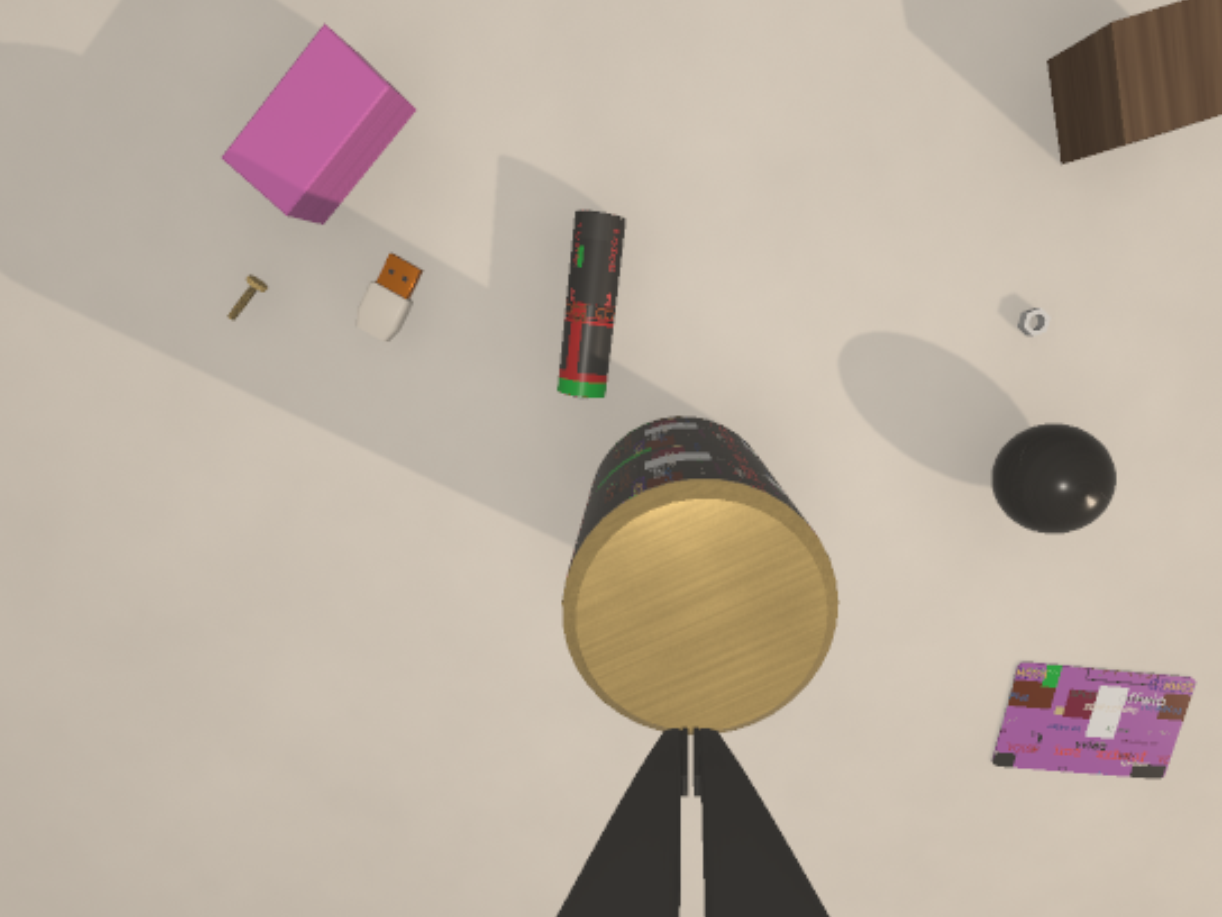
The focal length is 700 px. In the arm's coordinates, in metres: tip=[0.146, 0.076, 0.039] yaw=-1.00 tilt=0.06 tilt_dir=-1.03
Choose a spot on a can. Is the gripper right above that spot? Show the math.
Can: pixel (695, 583)
Going straight down, the gripper lands at: (679, 632)
Gap right in the picture: about 0.004 m
Gap up in the picture: about 0.014 m
Picture right, in the arm's axes = (cos(yaw), sin(yaw)) = (cos(-1.00), sin(-1.00)) = (0.540, -0.841)
Picture up, in the arm's axes = (-sin(yaw), cos(yaw)) = (0.841, 0.540)
Move = gap right * picture right + gap up * picture up = 0.004 * (0.540, -0.841) + 0.014 * (0.841, 0.540) = (0.014, 0.004) m
Target = tip + move = (0.146, 0.076) + (0.014, 0.004) = (0.160, 0.080) m
Distance to move = sqrt(0.014^2 + 0.004^2) = 0.015 m
Lined up (within 0.02 m)? 0.015 < 0.02, so yes
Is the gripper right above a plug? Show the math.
Plug: pixel (389, 300)
Going straight down, the gripper lands at: (679, 632)
Gap right in the picture: about -0.100 m
Gap up in the picture: about 0.085 m
Picture right, in the arm's axes = (cos(yaw), sin(yaw)) = (cos(-1.00), sin(-1.00)) = (0.540, -0.841)
Picture up, in the arm's axes = (-sin(yaw), cos(yaw)) = (0.841, 0.540)
Move = gap right * picture right + gap up * picture up = -0.100 * (0.540, -0.841) + 0.085 * (0.841, 0.540) = (0.017, 0.130) m
Target = tip + move = (0.146, 0.076) + (0.017, 0.130) = (0.163, 0.206) m
Distance to move = sqrt(0.017^2 + 0.130^2) = 0.131 m
Lined up (within 0.02 m)? 0.131 >= 0.02, so no
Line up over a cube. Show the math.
Cube: pixel (1142, 77)
Going straight down, the gripper lands at: (679, 632)
Gap right in the picture: about 0.153 m
Gap up in the picture: about 0.151 m
Picture right, in the arm's axes = (cos(yaw), sin(yaw)) = (cos(-1.00), sin(-1.00)) = (0.540, -0.841)
Picture up, in the arm's axes = (-sin(yaw), cos(yaw)) = (0.841, 0.540)
Move = gap right * picture right + gap up * picture up = 0.153 * (0.540, -0.841) + 0.151 * (0.841, 0.540) = (0.210, -0.047) m
Target = tip + move = (0.146, 0.076) + (0.210, -0.047) = (0.356, 0.029) m
Distance to move = sqrt(0.210^2 + (-0.047)^2) = 0.215 m
Lined up before the move (within 0.02 m)? 0.215 >= 0.02, so no
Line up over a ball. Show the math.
Ball: pixel (1054, 479)
Going straight down, the gripper lands at: (679, 632)
Gap right in the picture: about 0.139 m
Gap up in the picture: about 0.020 m
Picture right, in the arm's axes = (cos(yaw), sin(yaw)) = (cos(-1.00), sin(-1.00)) = (0.540, -0.841)
Picture up, in the arm's axes = (-sin(yaw), cos(yaw)) = (0.841, 0.540)
Move = gap right * picture right + gap up * picture up = 0.139 * (0.540, -0.841) + 0.020 * (0.841, 0.540) = (0.092, -0.106) m
Target = tip + move = (0.146, 0.076) + (0.092, -0.106) = (0.238, -0.030) m
Distance to move = sqrt(0.092^2 + (-0.106)^2) = 0.140 m
Lined up before the move (within 0.02 m)? 0.140 >= 0.02, so no
